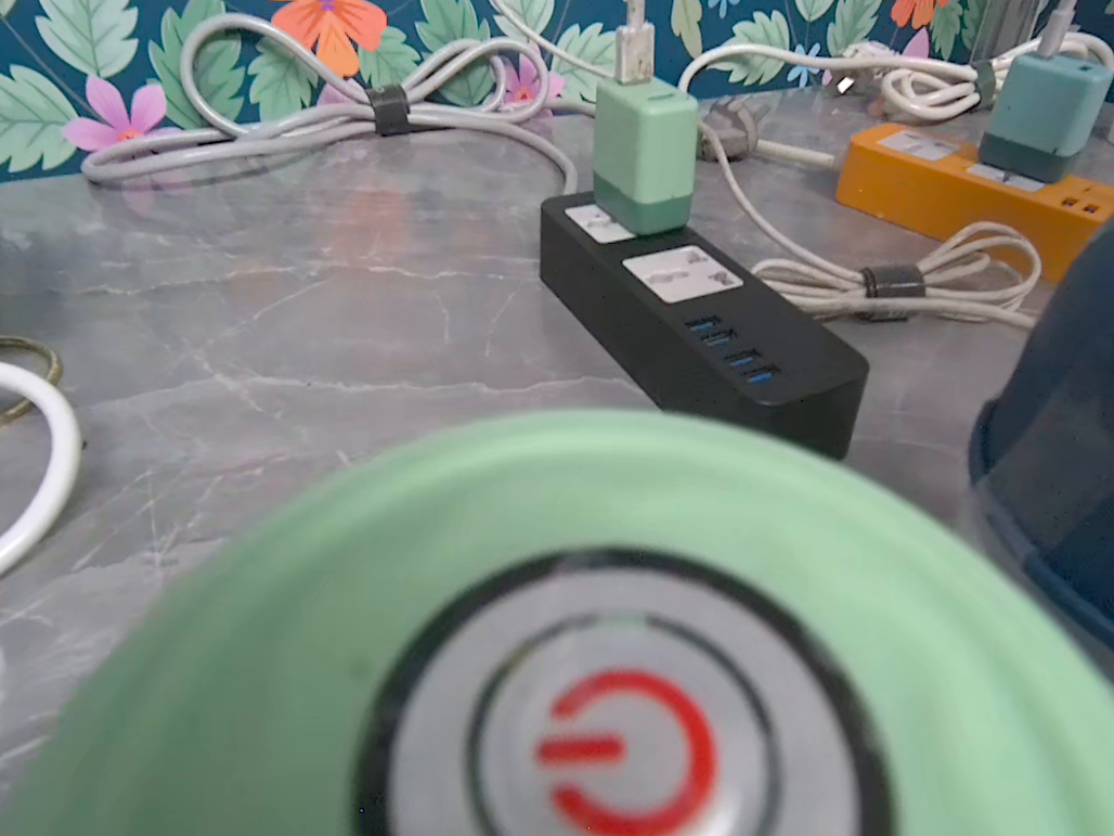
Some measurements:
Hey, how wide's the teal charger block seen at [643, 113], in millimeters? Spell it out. forty millimetres
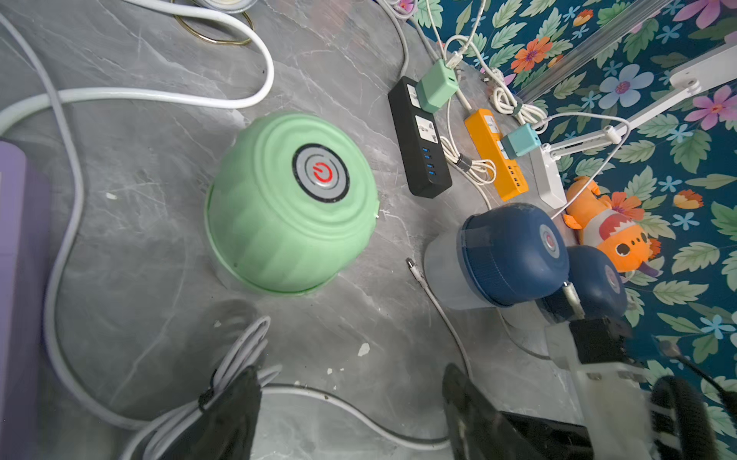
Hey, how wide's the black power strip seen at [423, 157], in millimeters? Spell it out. fifty-four millimetres
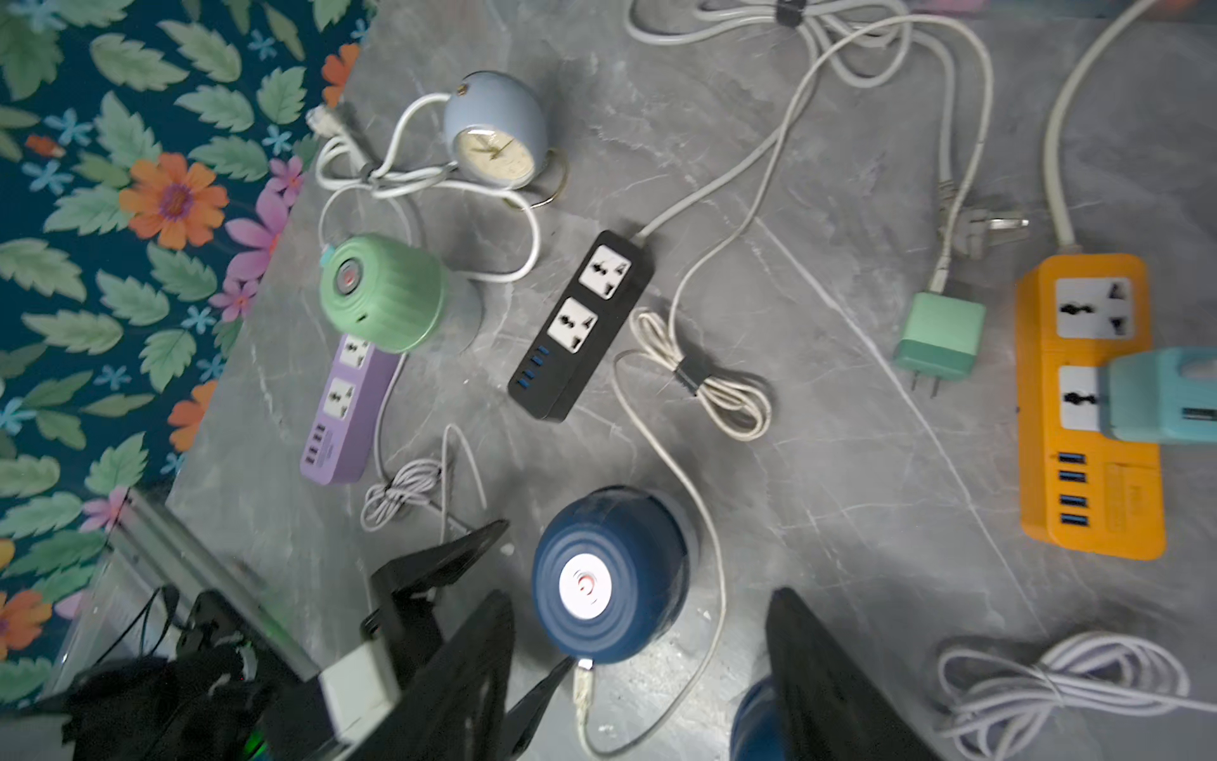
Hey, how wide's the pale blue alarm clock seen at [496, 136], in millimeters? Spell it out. eighty-six millimetres
